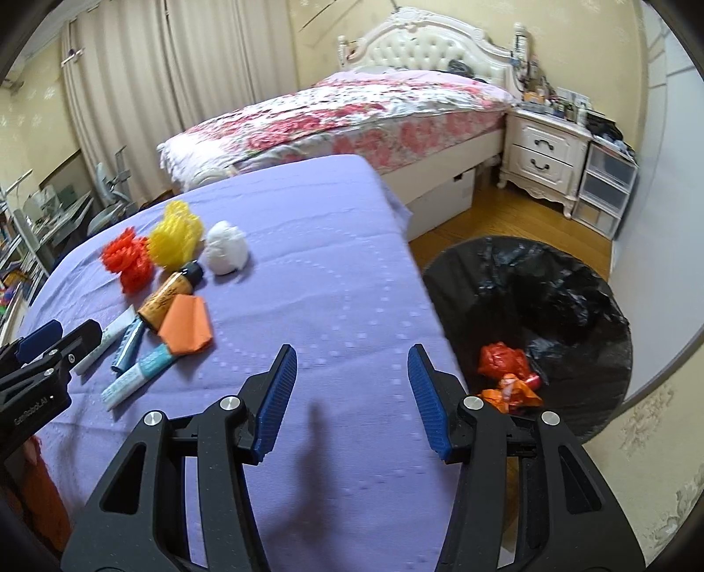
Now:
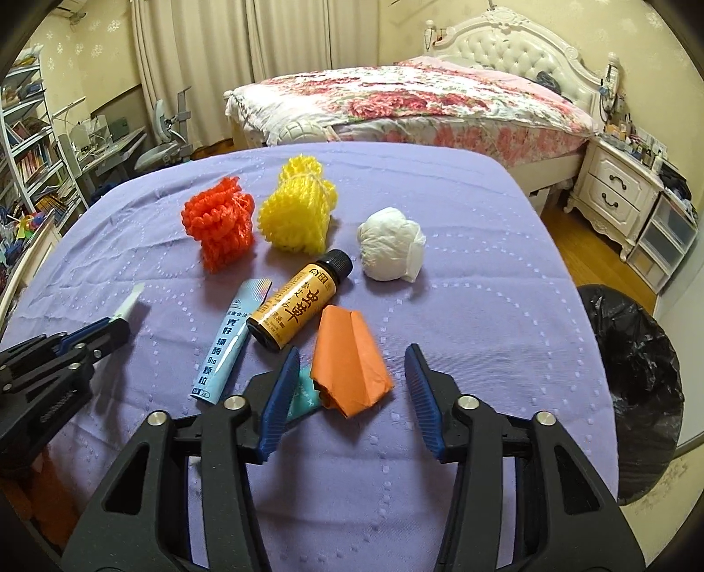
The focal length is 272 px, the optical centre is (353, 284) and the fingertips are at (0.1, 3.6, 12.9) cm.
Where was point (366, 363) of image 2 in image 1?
[197, 327]
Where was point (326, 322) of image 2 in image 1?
[175, 304]
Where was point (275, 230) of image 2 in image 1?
[157, 257]
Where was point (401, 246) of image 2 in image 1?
[225, 245]
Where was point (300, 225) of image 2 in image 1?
[170, 250]
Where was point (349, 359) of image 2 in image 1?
[183, 322]
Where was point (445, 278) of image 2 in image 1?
[268, 261]
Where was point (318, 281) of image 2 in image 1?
[176, 282]
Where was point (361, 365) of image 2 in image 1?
[194, 328]
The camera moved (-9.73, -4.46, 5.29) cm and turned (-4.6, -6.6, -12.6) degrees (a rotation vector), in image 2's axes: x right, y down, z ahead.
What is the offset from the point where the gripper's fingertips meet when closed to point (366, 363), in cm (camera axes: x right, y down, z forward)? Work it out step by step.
Same point in image 1: (197, 327)
Lens distortion: too large to triangulate
Depth by eye ≈ 12.2 cm
Right of the camera ≈ 0.6 cm
Down from the camera ≈ 3.7 cm
From the fingertips = (right, down, depth) − fingertips = (0.6, 3.7, 12.2) − (0.1, 3.6, 12.9) = (0.5, 0.1, -0.7) cm
Between the fingers? yes
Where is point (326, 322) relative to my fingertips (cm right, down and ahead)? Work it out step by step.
Same point in image 1: (175, 304)
Lens distortion: too large to triangulate
Depth by eye ≈ 13.0 cm
Right of the camera = (x − centre x) × depth ÷ focal length = (326 − 353) × 13.0 ÷ 272 = -1.3 cm
Down from the camera = (y − centre y) × depth ÷ focal length = (322 − 284) × 13.0 ÷ 272 = 1.8 cm
From the fingertips = (right, down, depth) − fingertips = (-1.3, 1.8, 13.0) − (0.1, 3.6, 12.9) = (-1.4, -1.8, 0.1) cm
Between the fingers? maybe
